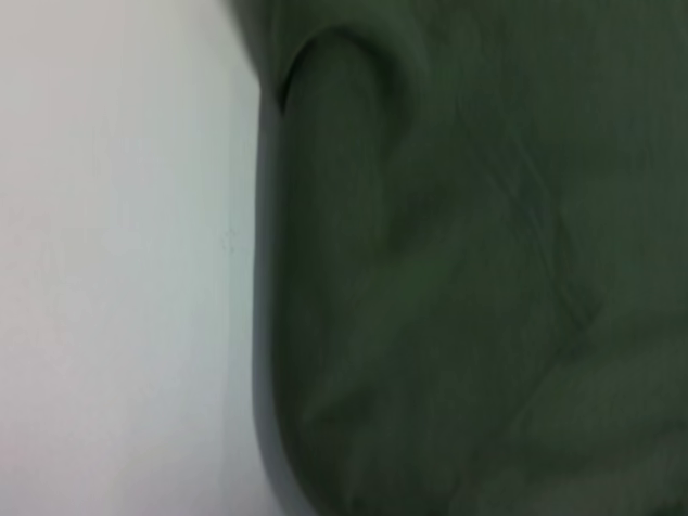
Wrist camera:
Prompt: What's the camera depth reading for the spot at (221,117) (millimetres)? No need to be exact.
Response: From the viewpoint of this photo, the spot at (221,117) is 173 millimetres away.

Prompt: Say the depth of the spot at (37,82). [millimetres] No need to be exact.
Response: By my estimate, the spot at (37,82) is 142 millimetres from the camera.

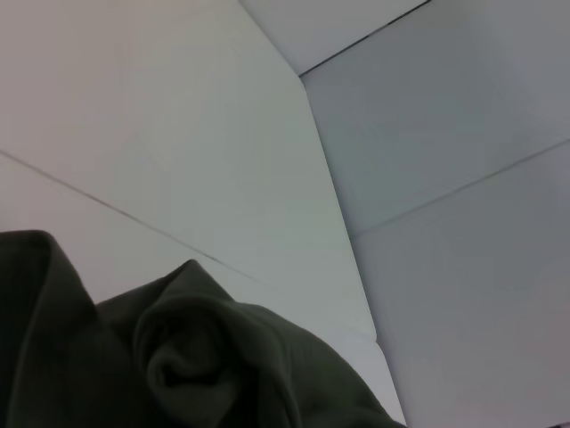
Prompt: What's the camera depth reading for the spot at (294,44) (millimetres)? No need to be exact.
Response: From the viewpoint of this photo, the spot at (294,44) is 1088 millimetres away.

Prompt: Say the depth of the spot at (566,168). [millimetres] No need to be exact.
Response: By my estimate, the spot at (566,168) is 854 millimetres from the camera.

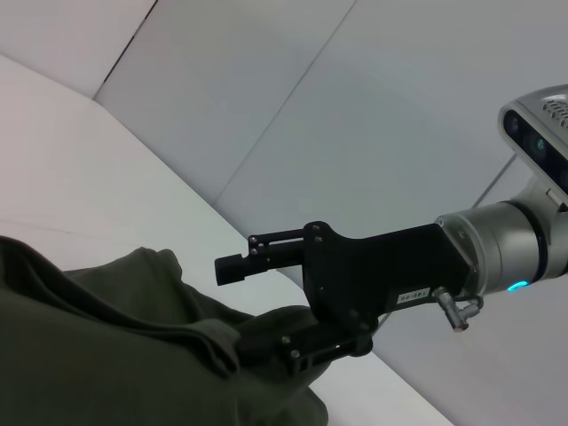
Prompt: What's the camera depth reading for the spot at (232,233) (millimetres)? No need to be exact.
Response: From the viewpoint of this photo, the spot at (232,233) is 935 millimetres away.

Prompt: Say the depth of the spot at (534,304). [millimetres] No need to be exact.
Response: By my estimate, the spot at (534,304) is 782 millimetres from the camera.

